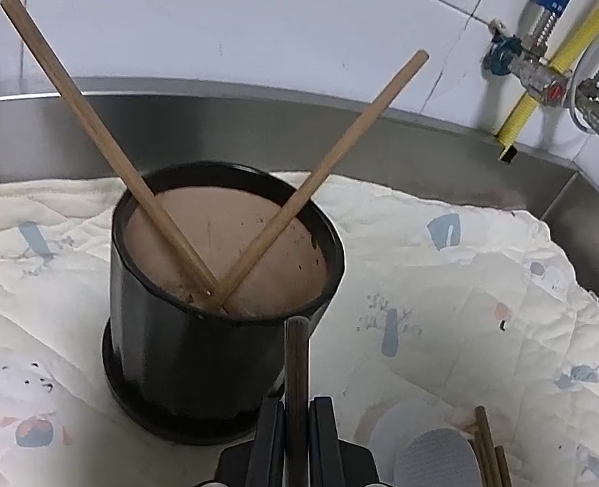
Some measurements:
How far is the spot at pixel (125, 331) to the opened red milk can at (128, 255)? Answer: no opened red milk can in this image
Give the pixel coordinates of a dark chopstick. Answer: (297, 482)
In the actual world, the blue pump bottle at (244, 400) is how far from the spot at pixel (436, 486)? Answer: not in the image
At which pixel can you see the black holder pot, and how far away, in centimeters? Answer: (215, 342), 15.4 cm
